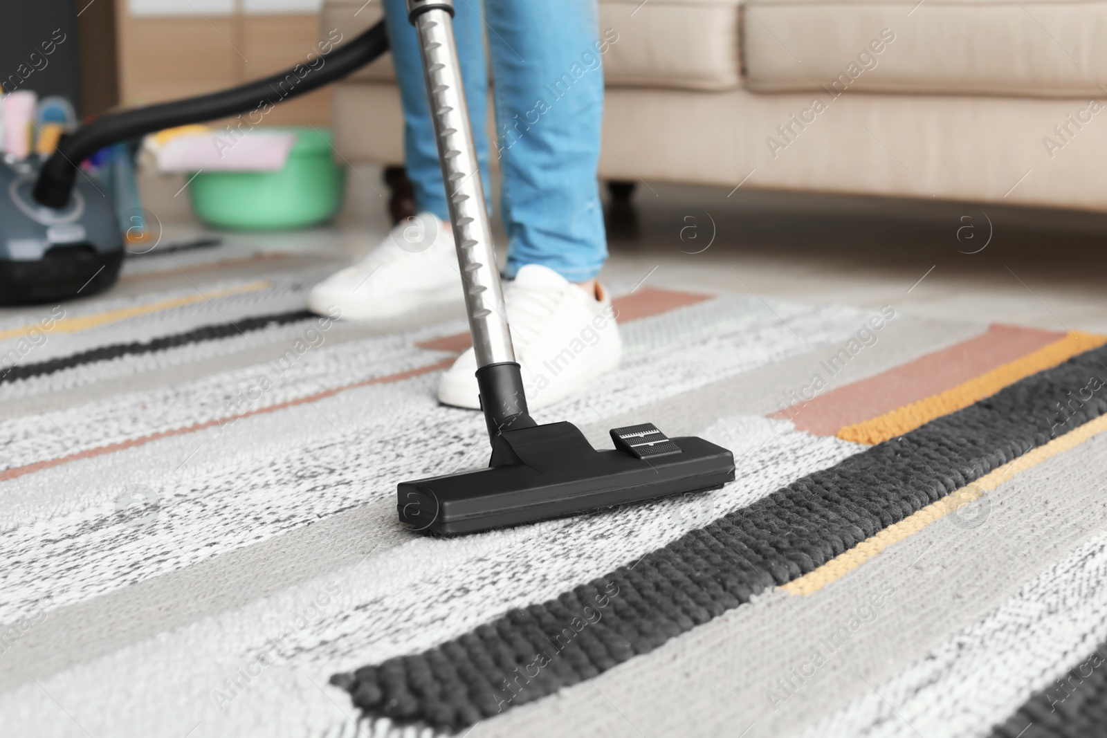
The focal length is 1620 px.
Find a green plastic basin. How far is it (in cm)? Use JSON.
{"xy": [275, 189], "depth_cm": 258.5}
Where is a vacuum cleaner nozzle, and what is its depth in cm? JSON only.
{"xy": [560, 479], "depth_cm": 131.0}
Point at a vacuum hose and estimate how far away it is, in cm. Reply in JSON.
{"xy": [200, 110], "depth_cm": 199.1}
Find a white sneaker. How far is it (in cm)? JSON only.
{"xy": [545, 339], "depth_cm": 158.2}
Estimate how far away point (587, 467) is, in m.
1.324
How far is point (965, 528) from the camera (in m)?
1.307
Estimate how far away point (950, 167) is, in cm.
200.0
